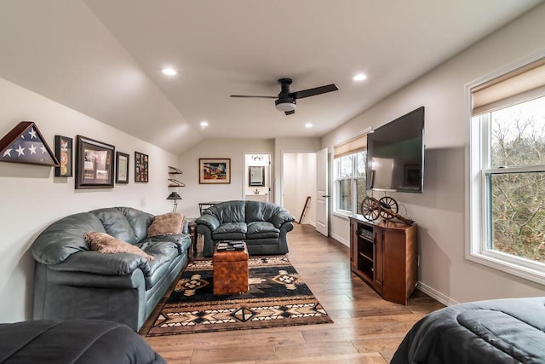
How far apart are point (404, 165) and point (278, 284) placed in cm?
204

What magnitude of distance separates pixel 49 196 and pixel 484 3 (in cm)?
384

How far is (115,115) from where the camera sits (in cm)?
324

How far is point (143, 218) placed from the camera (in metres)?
3.72

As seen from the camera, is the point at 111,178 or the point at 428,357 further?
the point at 111,178

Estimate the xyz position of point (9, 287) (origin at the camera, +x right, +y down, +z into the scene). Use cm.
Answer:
(-200, 80, 192)

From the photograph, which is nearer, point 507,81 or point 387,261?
point 507,81

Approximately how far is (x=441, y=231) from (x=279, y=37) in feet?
8.14

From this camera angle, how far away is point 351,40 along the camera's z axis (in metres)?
2.19

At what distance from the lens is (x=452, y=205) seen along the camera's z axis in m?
2.49

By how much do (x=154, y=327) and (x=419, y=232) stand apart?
293cm

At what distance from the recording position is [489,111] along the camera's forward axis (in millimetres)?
2170

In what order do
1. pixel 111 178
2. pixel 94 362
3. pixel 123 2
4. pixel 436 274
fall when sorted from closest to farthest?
1. pixel 94 362
2. pixel 123 2
3. pixel 436 274
4. pixel 111 178

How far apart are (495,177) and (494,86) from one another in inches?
30.5

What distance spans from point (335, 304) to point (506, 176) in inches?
75.6

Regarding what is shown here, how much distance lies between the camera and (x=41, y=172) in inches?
88.0

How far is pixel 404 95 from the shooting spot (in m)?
3.25

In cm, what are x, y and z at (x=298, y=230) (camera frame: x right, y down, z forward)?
(71, 132, 685)

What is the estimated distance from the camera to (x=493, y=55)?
211cm

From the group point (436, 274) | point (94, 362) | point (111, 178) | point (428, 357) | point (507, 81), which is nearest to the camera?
point (94, 362)

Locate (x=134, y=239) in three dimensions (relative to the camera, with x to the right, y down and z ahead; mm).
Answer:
(-1796, 756, 3289)

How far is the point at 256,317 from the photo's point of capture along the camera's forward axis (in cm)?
237

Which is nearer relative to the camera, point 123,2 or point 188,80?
point 123,2
